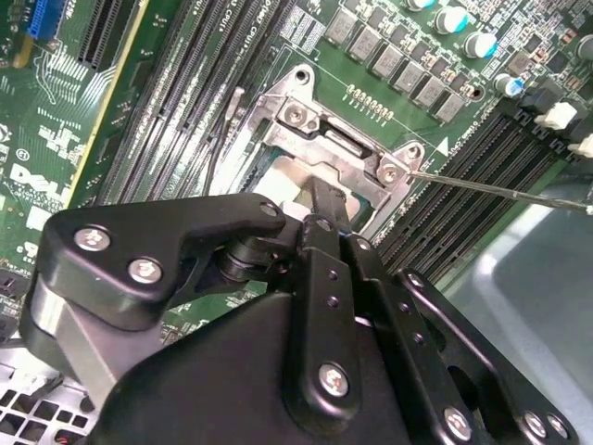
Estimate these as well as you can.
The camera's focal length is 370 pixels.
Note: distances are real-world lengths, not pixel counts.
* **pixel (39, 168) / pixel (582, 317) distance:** 0.224 metres
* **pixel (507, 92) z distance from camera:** 0.138 metres
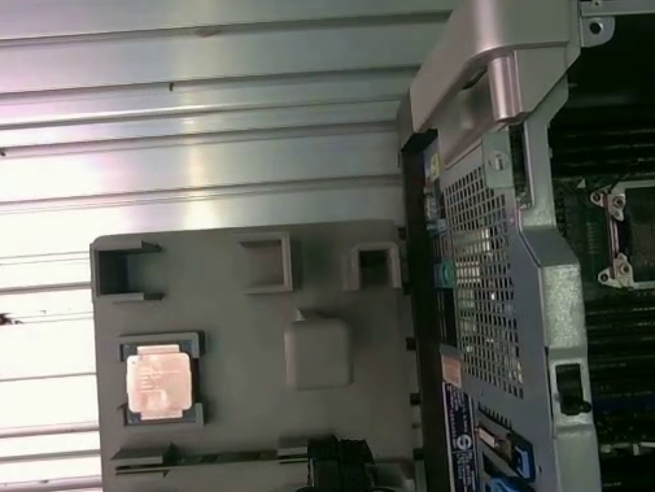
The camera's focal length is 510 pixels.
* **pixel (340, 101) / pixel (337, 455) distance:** 0.287 metres
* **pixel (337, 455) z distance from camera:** 0.144 metres
